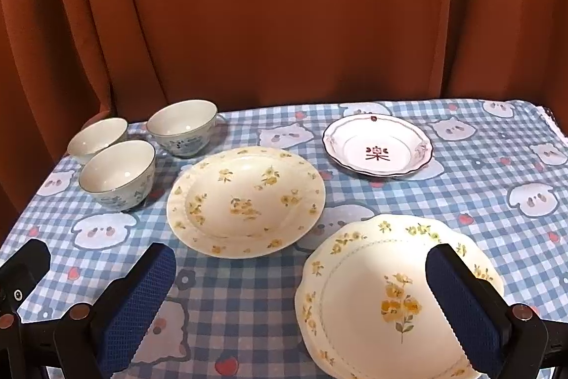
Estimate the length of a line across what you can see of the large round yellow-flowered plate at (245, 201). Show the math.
Real size ≈ 20.2 cm
Edge pixels: (167, 218), (324, 187)
Size in the image = √((324 - 167)² + (218 - 187)²) = 160 px
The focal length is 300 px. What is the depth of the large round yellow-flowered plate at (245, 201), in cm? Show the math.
Distance = focal length · real size / size in the image = 300 · 20.2 / 160 = 37.9 cm
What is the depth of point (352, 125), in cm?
52.5
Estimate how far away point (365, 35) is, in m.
0.545
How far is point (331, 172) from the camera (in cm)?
46.2
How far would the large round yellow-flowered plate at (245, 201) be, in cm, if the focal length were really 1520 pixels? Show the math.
Distance = focal length · real size / size in the image = 1520 · 20.2 / 160 = 191.9 cm
